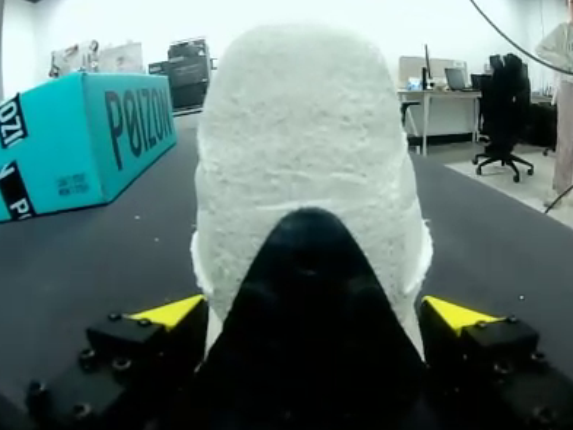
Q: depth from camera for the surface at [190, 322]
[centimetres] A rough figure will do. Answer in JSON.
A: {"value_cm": 9}
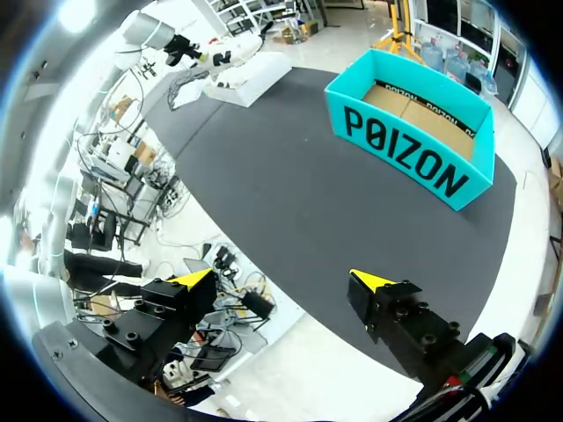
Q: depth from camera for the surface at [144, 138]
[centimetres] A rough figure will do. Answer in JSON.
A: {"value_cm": 300}
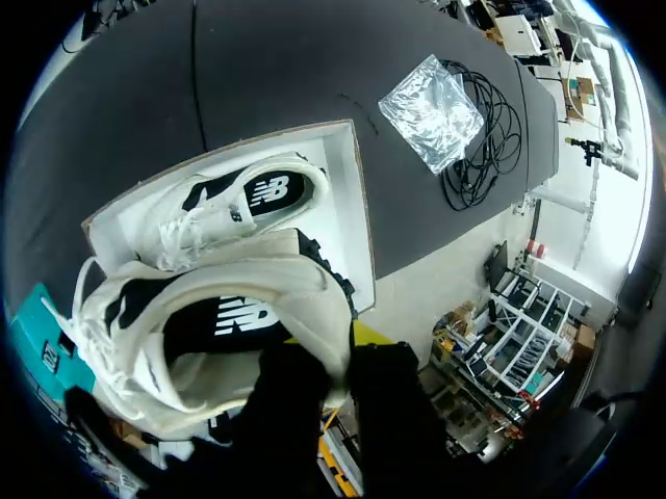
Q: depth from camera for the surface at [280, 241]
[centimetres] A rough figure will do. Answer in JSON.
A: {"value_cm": 14}
